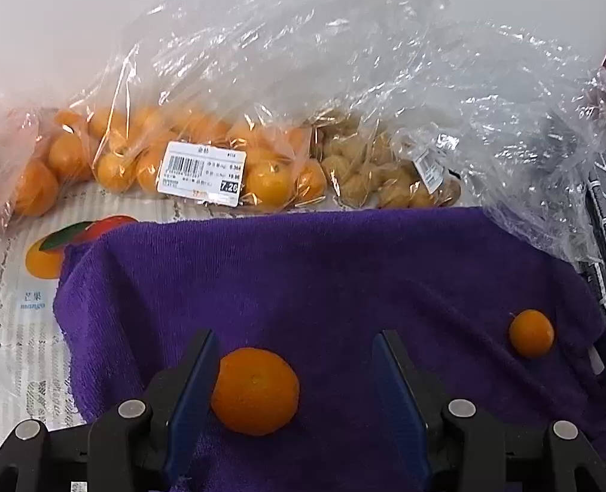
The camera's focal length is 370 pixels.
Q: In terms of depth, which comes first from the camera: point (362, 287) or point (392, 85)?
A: Point (362, 287).
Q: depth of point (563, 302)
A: 23.9 centimeters.
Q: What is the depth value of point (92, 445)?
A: 5.9 centimeters.
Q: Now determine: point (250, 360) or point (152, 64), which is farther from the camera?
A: Point (152, 64).
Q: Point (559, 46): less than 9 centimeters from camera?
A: Nope.
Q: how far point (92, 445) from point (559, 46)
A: 32.2 centimeters.
